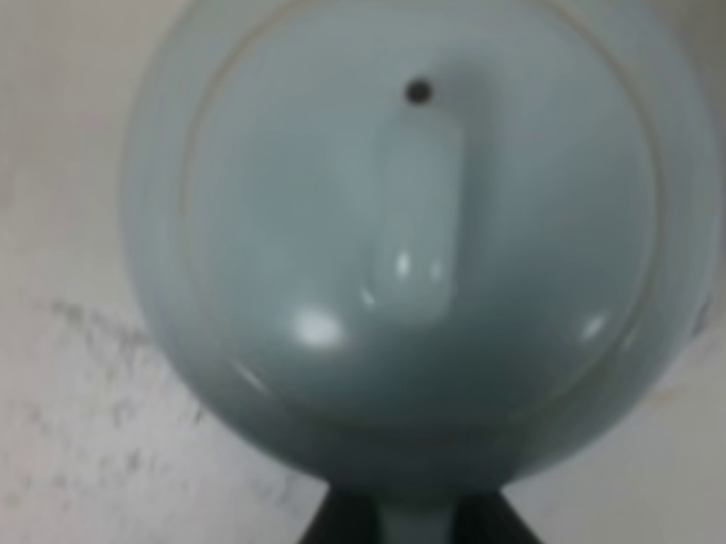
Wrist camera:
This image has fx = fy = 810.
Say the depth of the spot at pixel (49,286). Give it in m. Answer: Somewhere near 0.186 m.
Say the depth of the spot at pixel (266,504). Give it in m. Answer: Somewhere near 0.194 m.
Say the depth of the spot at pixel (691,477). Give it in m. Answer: Somewhere near 0.186 m.
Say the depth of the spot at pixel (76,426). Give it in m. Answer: Somewhere near 0.193 m.
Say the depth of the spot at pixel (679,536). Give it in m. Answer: Somewhere near 0.189 m.
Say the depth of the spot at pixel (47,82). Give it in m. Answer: Somewhere near 0.176 m.
